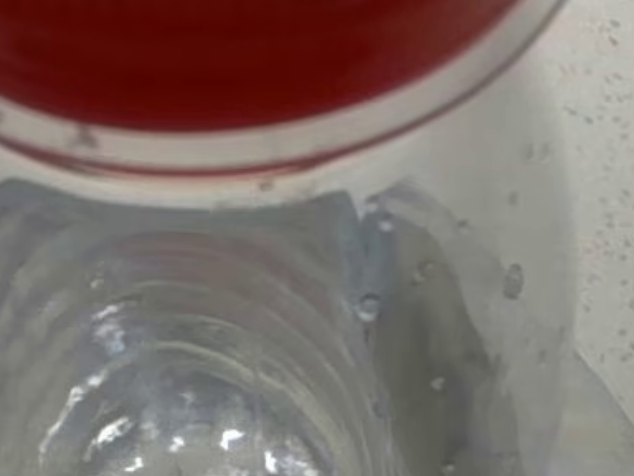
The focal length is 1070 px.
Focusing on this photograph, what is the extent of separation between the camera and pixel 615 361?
319 mm

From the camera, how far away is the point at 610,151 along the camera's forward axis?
14.37 inches

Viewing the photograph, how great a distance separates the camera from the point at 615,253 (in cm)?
34.2

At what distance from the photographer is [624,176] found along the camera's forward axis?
36.0cm
